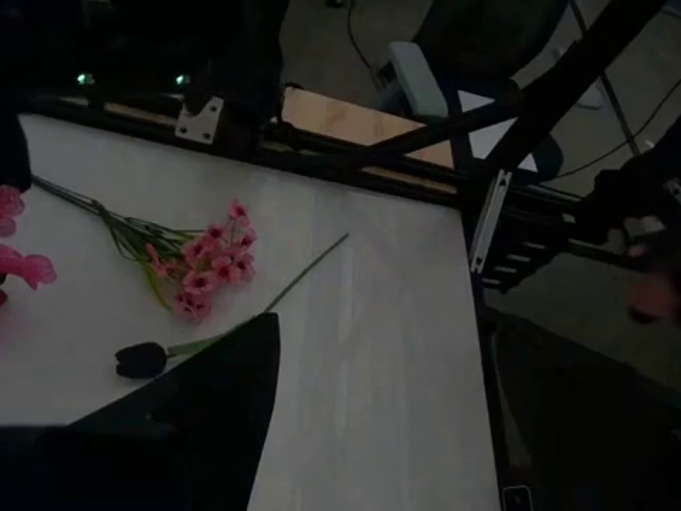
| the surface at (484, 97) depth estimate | 56.4 inches |
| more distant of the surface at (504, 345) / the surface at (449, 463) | The surface at (449, 463) |
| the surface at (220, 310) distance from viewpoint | 20.8 inches |
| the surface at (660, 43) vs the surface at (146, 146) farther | The surface at (660, 43) |
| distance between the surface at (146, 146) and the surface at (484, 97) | 44.8 inches |
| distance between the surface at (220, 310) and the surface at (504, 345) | 18.2 inches |
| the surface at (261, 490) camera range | 17.6 inches |
